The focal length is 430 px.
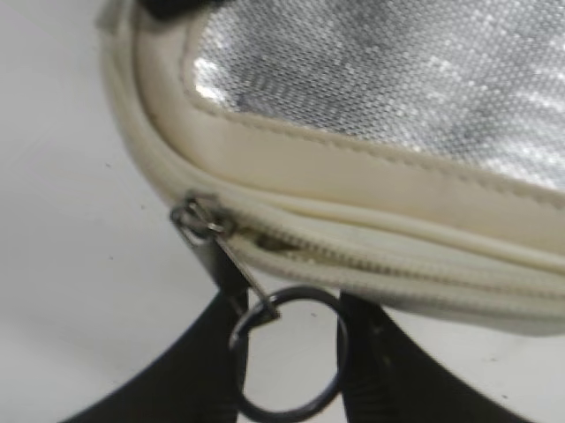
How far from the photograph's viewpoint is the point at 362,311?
0.320 ft

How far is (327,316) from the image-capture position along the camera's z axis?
0.217 m

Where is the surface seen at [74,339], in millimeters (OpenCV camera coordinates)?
(-114, 78, 240)

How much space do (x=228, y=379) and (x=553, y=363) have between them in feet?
0.578

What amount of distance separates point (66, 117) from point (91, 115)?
1.6 centimetres

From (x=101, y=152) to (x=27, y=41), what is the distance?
3.53 inches

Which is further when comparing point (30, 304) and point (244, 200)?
point (30, 304)

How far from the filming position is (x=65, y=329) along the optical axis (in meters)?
0.241

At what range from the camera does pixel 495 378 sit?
20.0 centimetres

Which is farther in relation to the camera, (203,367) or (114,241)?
(114,241)

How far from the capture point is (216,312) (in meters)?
0.098

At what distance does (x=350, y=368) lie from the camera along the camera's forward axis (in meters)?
0.098

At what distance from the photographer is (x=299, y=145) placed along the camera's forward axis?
0.080 m

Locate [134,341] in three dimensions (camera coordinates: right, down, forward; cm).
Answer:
(-7.9, 7.7, 23.4)

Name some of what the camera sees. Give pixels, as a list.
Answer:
- silver slider (201, 221)

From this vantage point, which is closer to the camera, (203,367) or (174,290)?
(203,367)

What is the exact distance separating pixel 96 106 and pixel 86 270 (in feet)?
0.310

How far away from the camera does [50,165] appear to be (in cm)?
25.6
